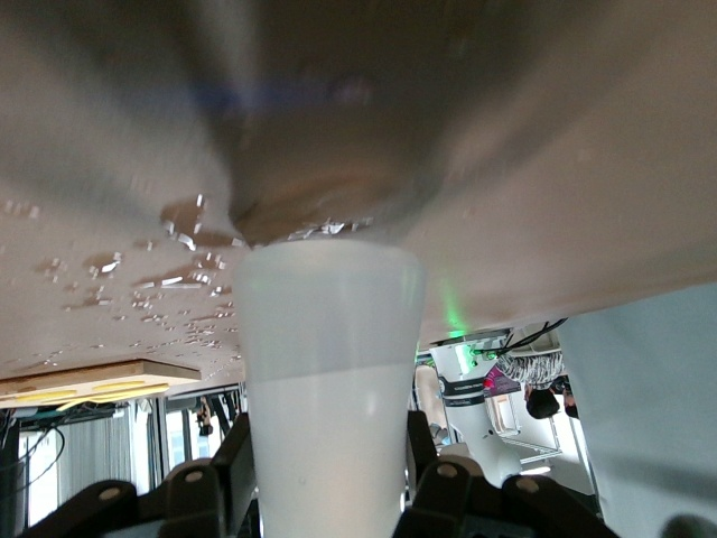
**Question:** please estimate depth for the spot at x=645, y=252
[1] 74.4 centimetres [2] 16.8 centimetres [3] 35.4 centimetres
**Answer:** [3]

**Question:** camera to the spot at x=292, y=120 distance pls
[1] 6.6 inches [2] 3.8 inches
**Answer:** [2]

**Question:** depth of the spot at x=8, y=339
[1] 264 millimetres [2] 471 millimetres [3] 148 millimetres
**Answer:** [1]

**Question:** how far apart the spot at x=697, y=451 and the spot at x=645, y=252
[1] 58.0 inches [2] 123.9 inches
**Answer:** [1]

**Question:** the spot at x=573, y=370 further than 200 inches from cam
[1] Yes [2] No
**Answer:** [2]

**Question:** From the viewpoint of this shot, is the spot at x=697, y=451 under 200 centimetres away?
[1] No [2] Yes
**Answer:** [2]

